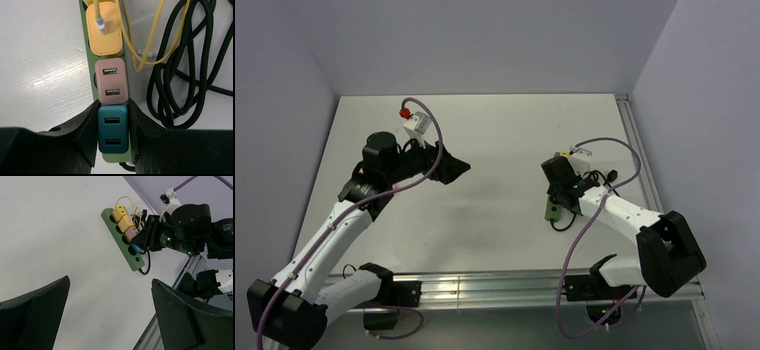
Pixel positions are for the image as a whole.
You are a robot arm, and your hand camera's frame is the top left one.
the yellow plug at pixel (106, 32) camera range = 11 cm
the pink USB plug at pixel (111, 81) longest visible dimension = 4 cm
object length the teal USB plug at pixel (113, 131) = 4 cm
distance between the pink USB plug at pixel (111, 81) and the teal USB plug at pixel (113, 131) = 4 cm
